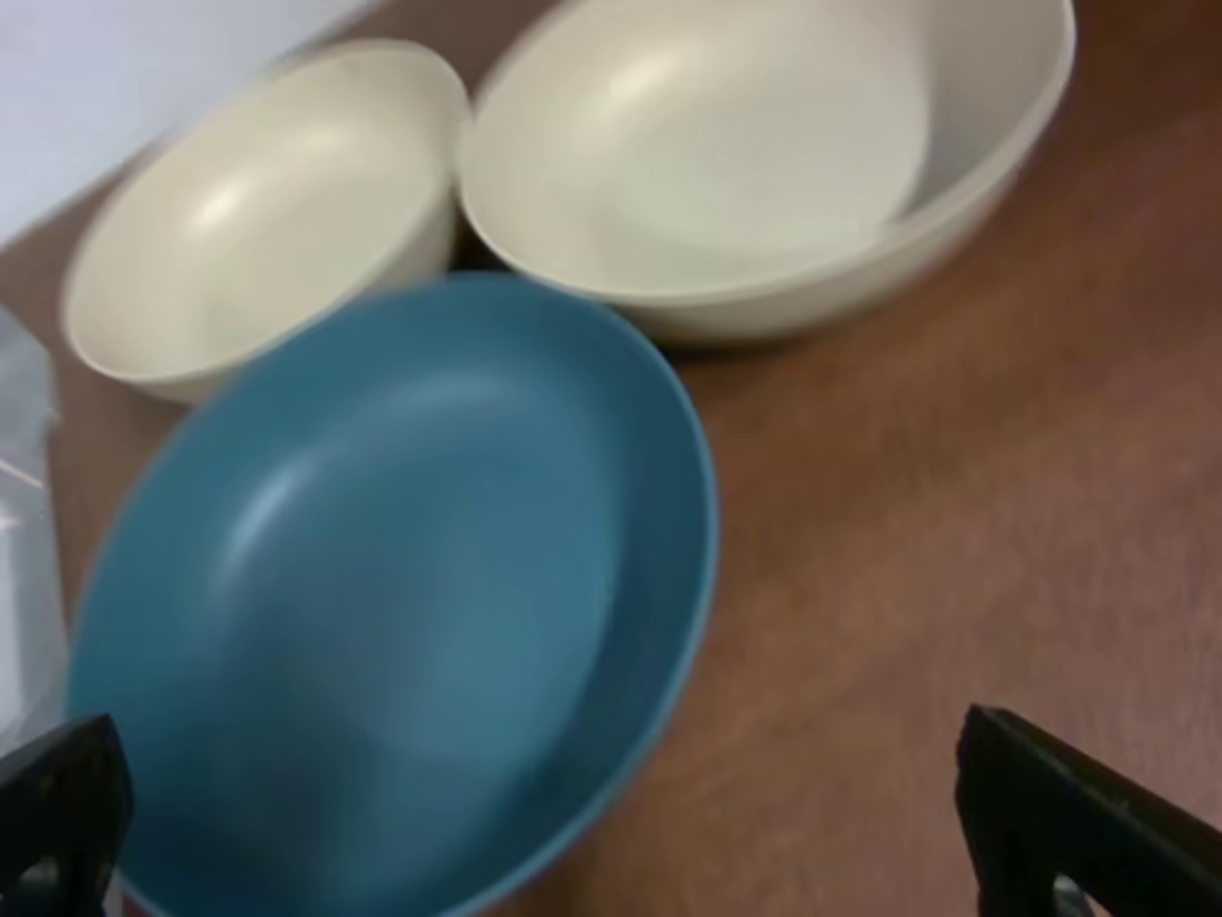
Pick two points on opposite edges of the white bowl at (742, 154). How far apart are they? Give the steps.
Physical size ≈ 18.5 cm
Edge pixels: (462, 171), (1017, 171)
Size in pixels = 1017 - 462 = 555 px
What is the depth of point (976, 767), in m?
0.091
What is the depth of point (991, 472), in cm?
22.5
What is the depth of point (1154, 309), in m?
0.233
